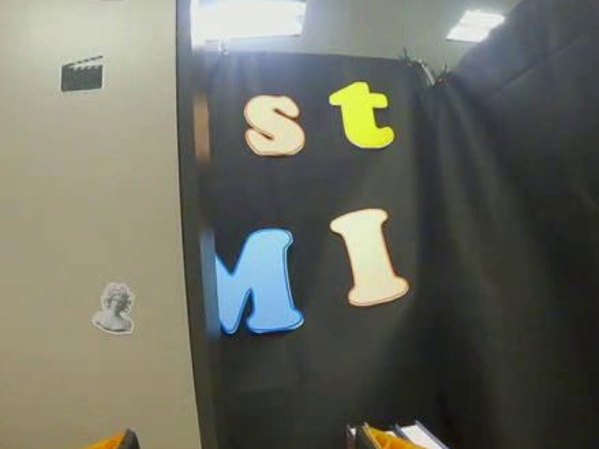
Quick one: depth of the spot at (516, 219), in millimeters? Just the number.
995
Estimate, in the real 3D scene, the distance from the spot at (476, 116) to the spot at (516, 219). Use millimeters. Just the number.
393
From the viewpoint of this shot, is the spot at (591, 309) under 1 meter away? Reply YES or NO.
YES
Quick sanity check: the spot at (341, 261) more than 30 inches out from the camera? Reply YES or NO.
YES
